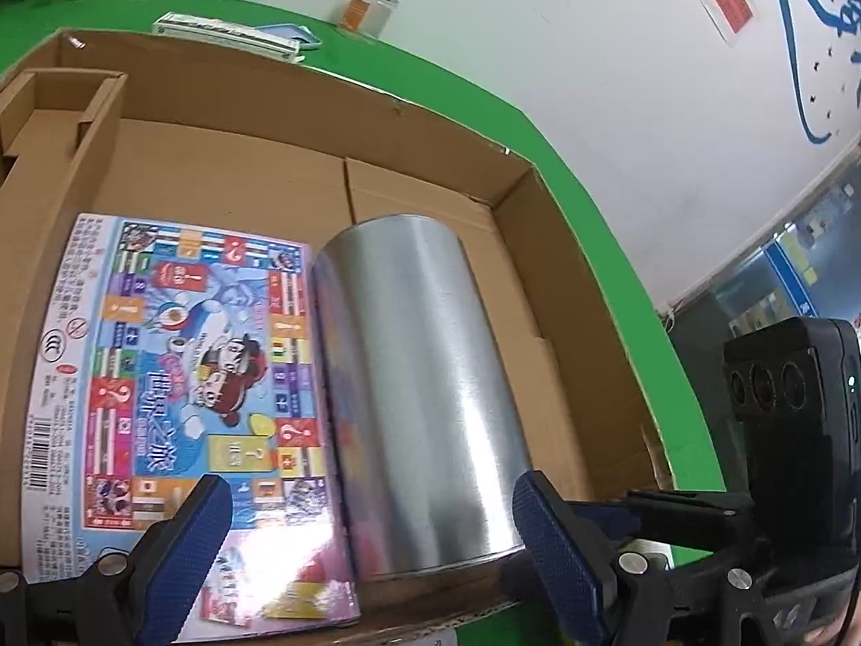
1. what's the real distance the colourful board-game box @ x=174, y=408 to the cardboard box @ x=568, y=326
29.4 centimeters.
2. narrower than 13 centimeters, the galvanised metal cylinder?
Yes.
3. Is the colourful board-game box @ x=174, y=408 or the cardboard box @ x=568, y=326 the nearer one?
The colourful board-game box.
